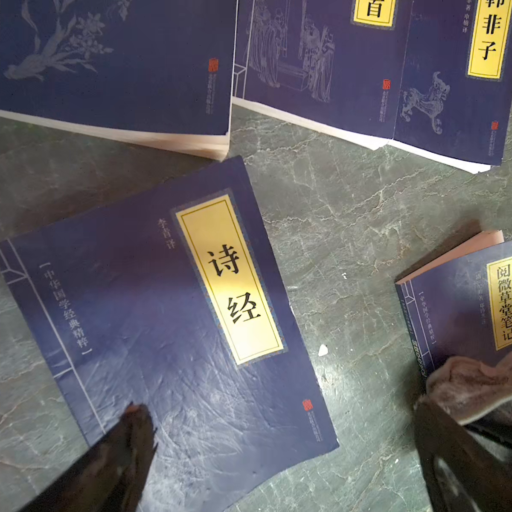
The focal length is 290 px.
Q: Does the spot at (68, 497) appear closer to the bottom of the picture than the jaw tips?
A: yes
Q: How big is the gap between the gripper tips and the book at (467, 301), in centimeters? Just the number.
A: 25.7
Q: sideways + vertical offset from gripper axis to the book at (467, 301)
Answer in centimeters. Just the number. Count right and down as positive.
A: (17.9, 7.7)
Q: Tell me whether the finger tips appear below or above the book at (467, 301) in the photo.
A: below
